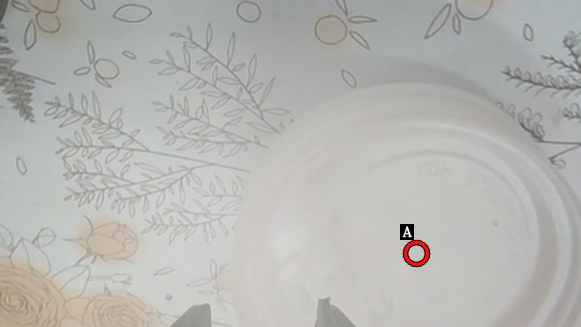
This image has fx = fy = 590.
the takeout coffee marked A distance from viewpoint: 0.162 meters
